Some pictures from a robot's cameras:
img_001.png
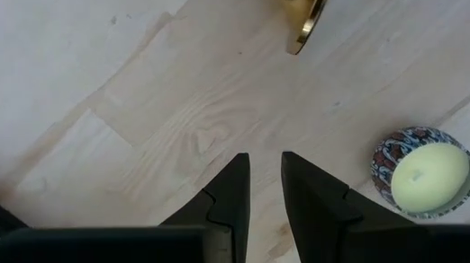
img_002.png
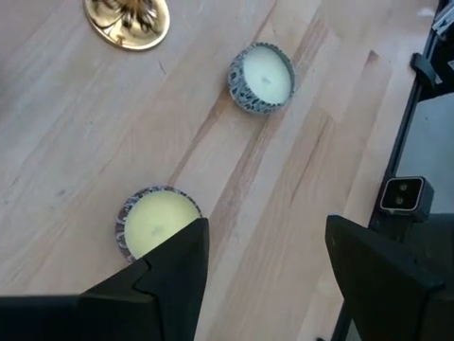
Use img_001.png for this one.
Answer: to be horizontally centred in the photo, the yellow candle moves left.
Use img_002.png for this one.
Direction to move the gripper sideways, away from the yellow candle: right.
